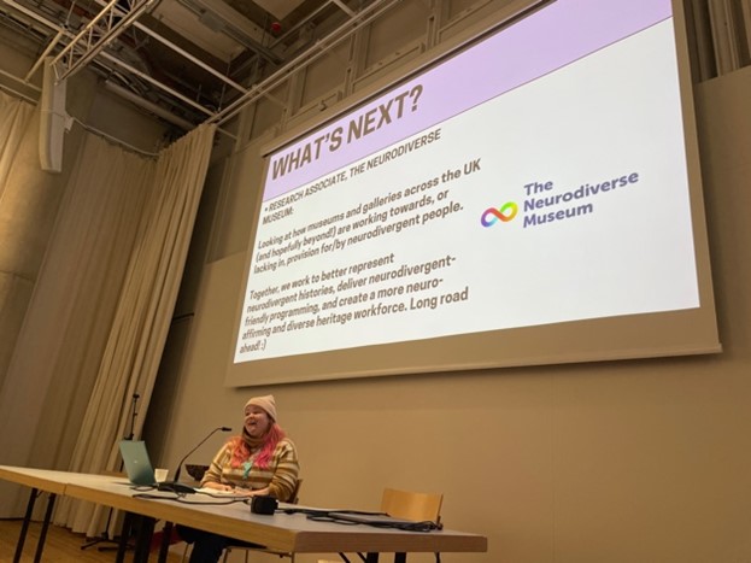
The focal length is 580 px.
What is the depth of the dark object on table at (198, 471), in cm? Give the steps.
Edge pixels: (184, 467), (209, 467)
True size across the view ≈ 12.9 cm
Size in the image = 209 - 184 = 25 px
Distance from the camera = focal length · true size / size in the image = 580 · 12.9 / 25 = 299.3 cm
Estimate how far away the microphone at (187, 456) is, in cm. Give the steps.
Edge pixels: (166, 483), (225, 426)
True size across the view ≈ 25.6 cm
Size in the image = √((225 - 166)² + (483 - 426)²) = 82 px
Distance from the camera = focal length · true size / size in the image = 580 · 25.6 / 82 = 181.1 cm
